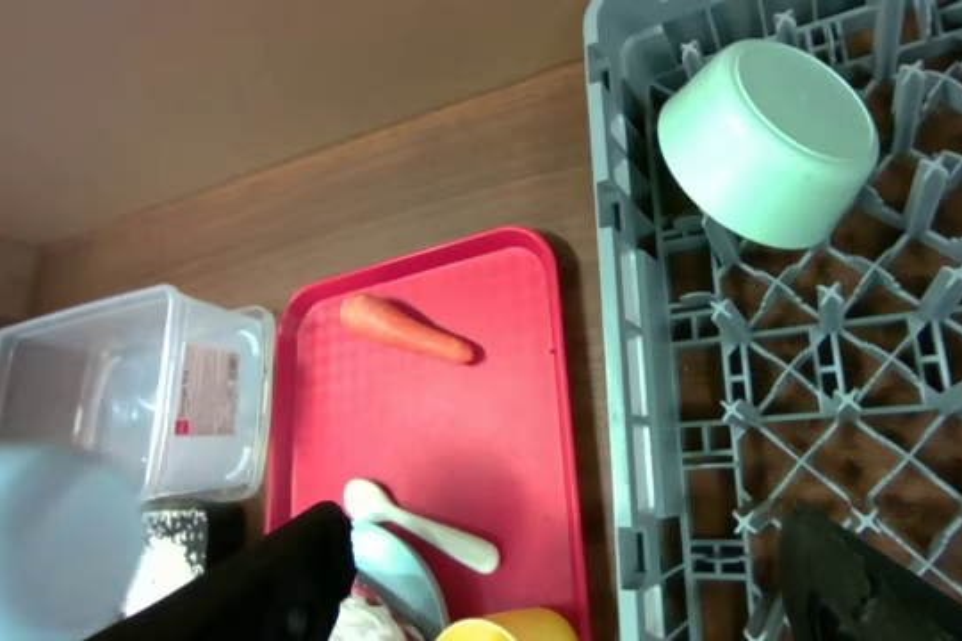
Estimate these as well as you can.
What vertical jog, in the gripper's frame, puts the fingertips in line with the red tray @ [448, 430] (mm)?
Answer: 199mm down
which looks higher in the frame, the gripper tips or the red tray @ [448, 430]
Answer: the red tray @ [448, 430]
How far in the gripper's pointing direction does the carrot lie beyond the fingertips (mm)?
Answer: 358mm
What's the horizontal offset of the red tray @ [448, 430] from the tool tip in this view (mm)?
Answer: 93mm to the left
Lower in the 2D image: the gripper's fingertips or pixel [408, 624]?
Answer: pixel [408, 624]
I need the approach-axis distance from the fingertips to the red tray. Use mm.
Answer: 308mm
